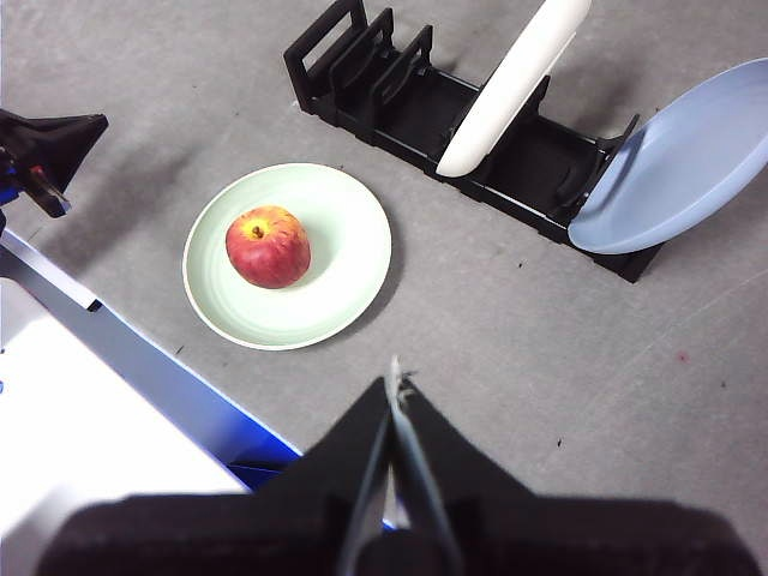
How far does the camera sit from the green plate? -> 543 mm.
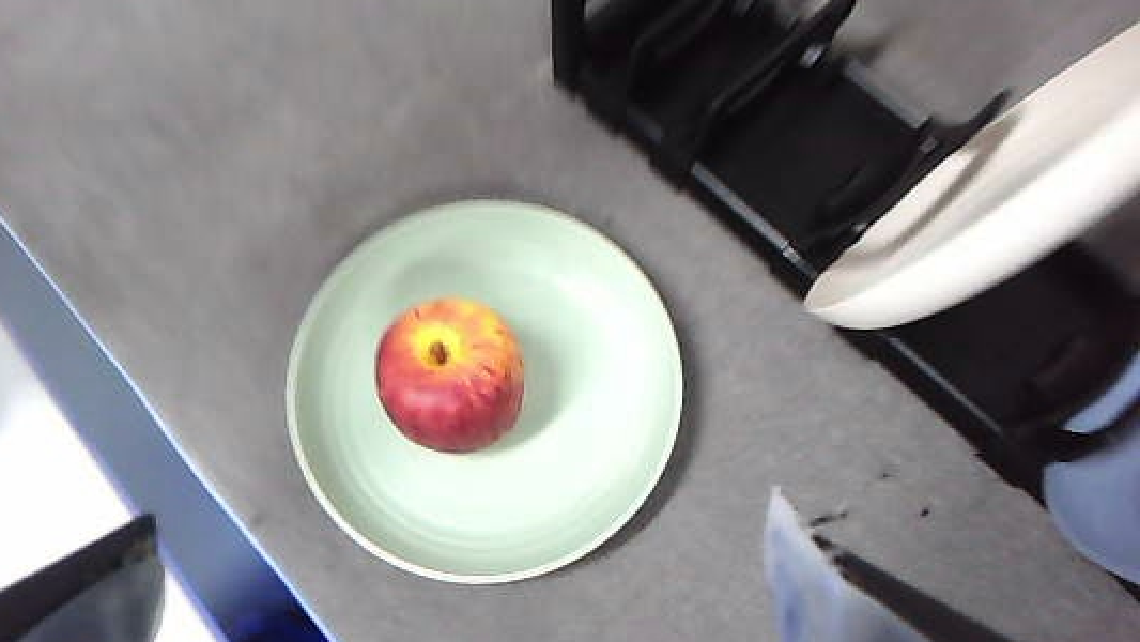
How far does the camera sit from the apple? -> 444 mm.
